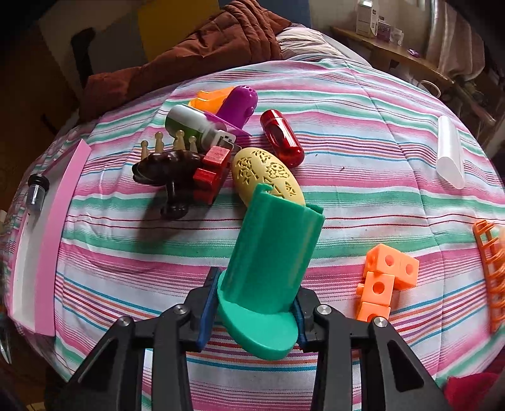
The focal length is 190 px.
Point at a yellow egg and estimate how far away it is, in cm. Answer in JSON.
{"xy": [268, 177], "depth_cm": 13.4}
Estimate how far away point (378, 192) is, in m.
0.146
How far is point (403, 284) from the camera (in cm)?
9.6
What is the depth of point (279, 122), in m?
0.168
